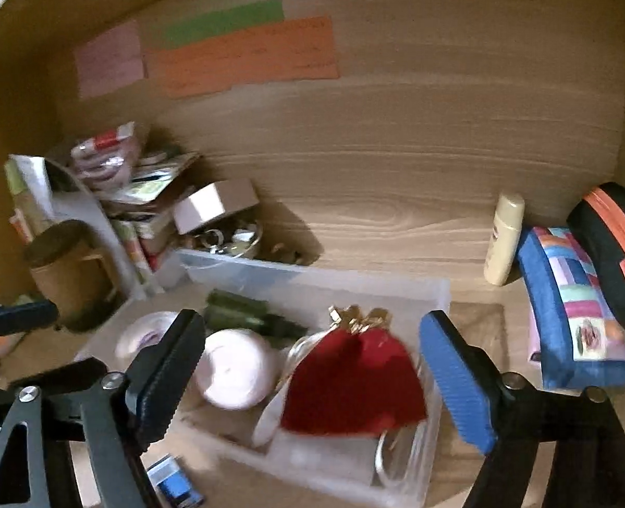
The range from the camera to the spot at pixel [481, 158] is 28 centimeters.
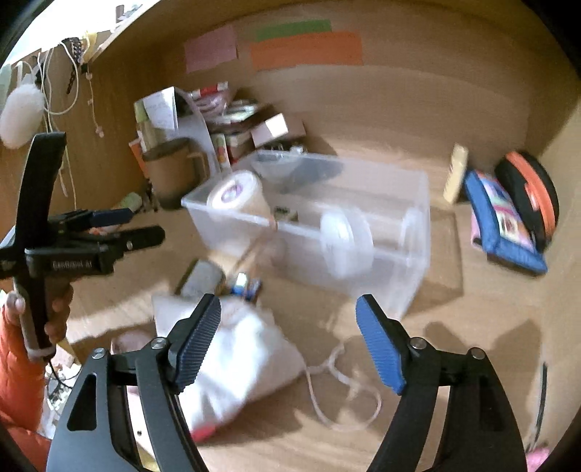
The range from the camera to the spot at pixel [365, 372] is 15 centimeters.
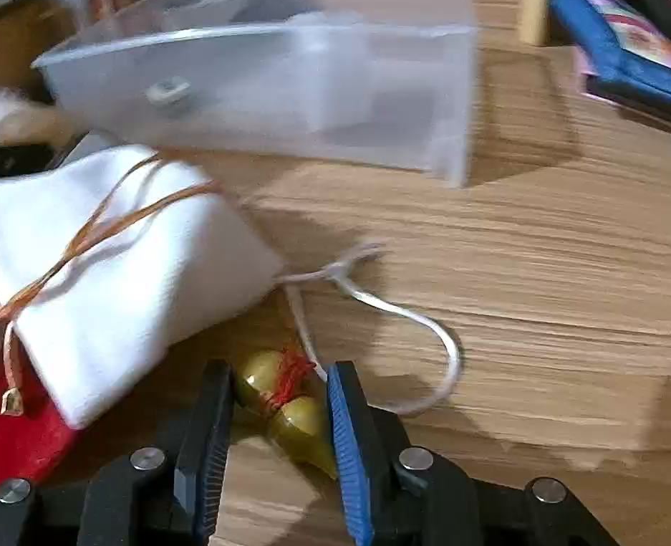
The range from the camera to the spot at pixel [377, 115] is 19 centimeters.
